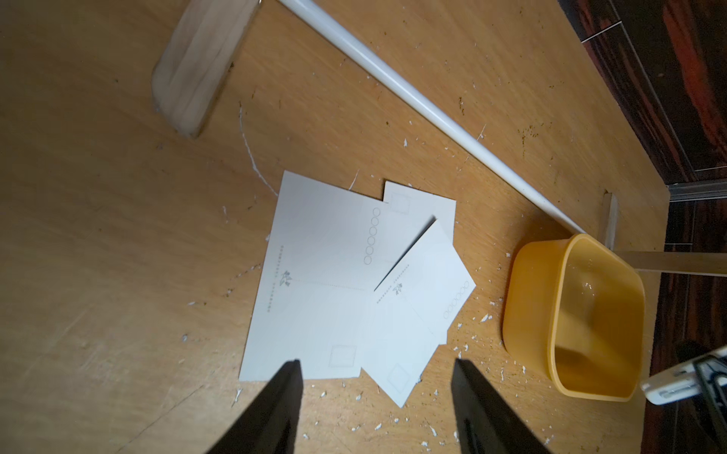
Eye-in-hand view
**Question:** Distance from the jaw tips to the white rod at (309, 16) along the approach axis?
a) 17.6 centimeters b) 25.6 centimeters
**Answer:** a) 17.6 centimeters

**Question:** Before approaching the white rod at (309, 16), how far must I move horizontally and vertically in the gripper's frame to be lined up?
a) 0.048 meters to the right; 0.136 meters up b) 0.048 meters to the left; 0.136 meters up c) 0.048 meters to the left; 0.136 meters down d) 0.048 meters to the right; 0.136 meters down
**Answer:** b) 0.048 meters to the left; 0.136 meters up

